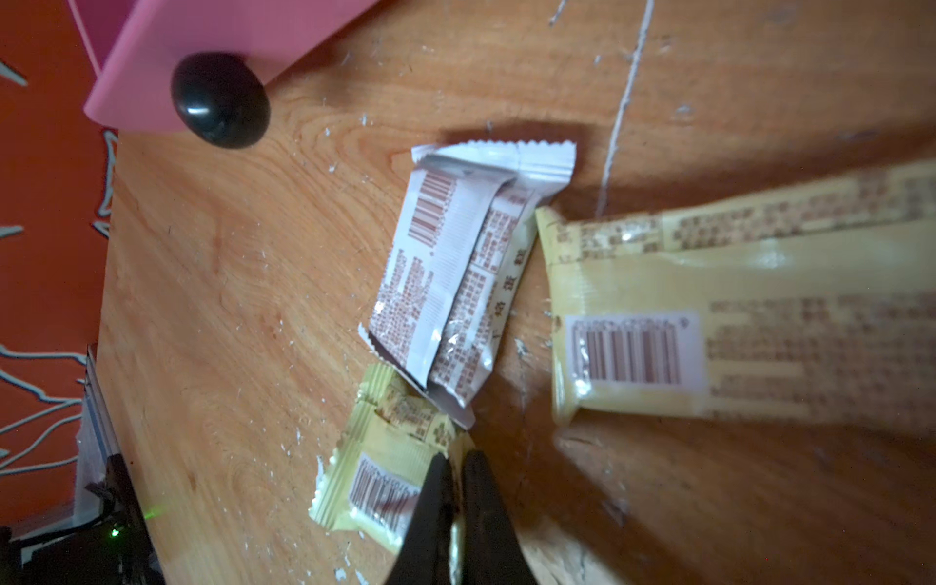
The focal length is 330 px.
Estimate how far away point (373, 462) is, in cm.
11.6
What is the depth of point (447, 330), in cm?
10.0
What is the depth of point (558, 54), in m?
0.10
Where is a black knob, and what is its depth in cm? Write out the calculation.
Pixel: (219, 96)
Endpoints: (189, 127), (252, 72)
Apparent span = √((252 - 189)² + (127 - 72)²) = 84 px
True span ≈ 2.9 cm
Distance from the camera = focal length · true span / apparent span = 330 · 2.9 / 84 = 11.4 cm
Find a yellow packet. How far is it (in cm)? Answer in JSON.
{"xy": [755, 305], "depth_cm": 5.9}
